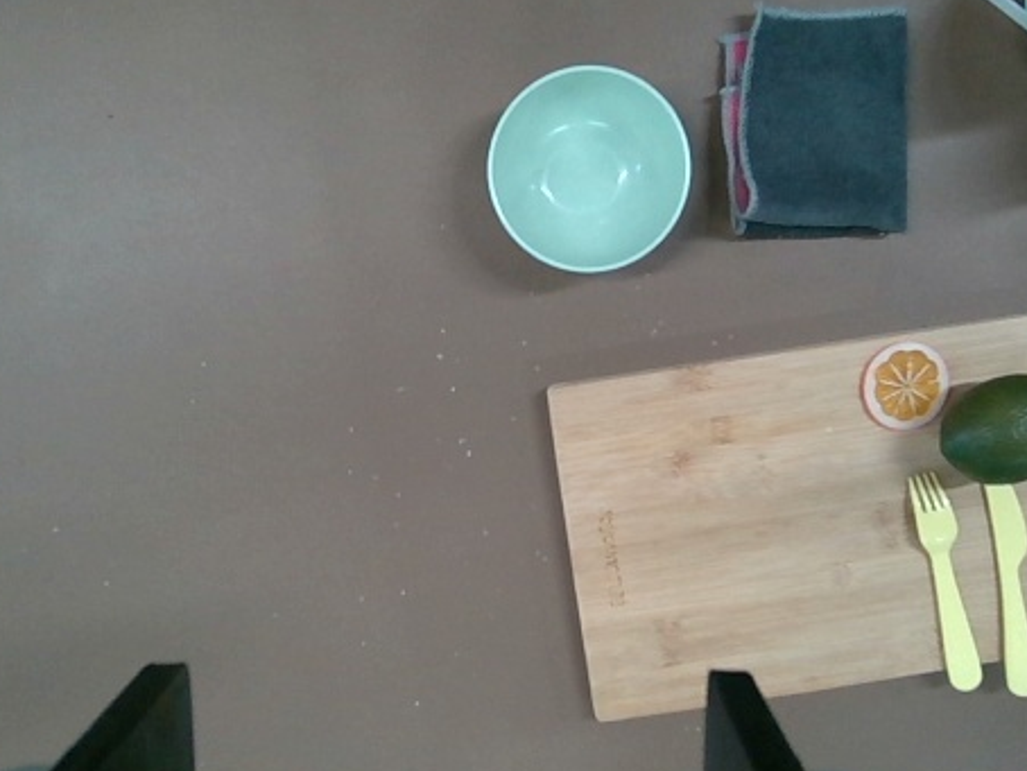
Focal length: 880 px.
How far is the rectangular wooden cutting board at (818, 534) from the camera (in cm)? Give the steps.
True size ≈ 23.7 cm
Endpoints: (793, 352), (840, 686)
Size in pixels = √((840 − 793)² + (686 − 352)²) = 337 px
Distance = focal length × true size ÷ size in pixels = 880 × 23.7 ÷ 337 = 61.9 cm
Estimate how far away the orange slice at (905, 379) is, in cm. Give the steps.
True size ≈ 5.7 cm
Endpoints: (905, 342), (905, 428)
Size in pixels = 428 − 342 = 86 px
Distance = focal length × true size ÷ size in pixels = 880 × 5.7 ÷ 86 = 58.3 cm
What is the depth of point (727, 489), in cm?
58.5
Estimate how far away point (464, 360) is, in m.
0.584
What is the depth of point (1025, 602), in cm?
59.6
